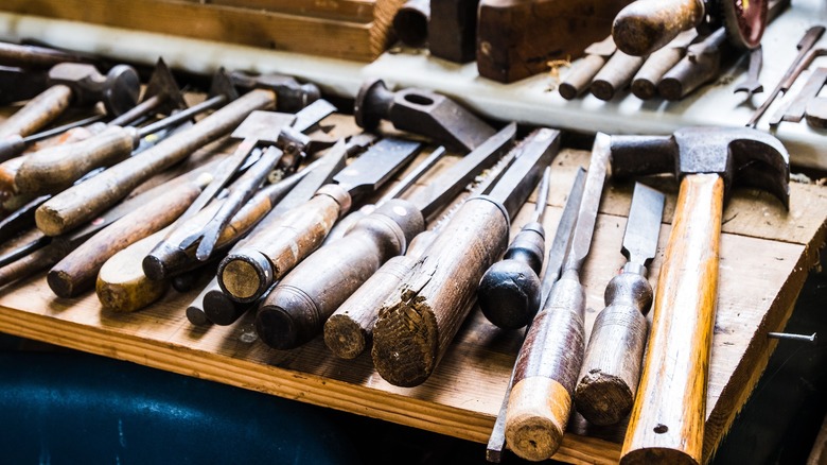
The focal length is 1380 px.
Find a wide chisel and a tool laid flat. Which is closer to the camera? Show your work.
Wide chisel: pixel (557, 337), depth ~ 91.3 cm
Tool laid flat: pixel (362, 253), depth ~ 103.1 cm
Depths: 91.3 < 103.1
Closer: wide chisel
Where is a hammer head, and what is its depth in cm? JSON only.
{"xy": [707, 157], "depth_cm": 112.9}
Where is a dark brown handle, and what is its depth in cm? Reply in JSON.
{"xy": [143, 166], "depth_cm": 120.8}
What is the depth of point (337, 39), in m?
1.42
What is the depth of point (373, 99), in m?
1.32
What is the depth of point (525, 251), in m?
1.01
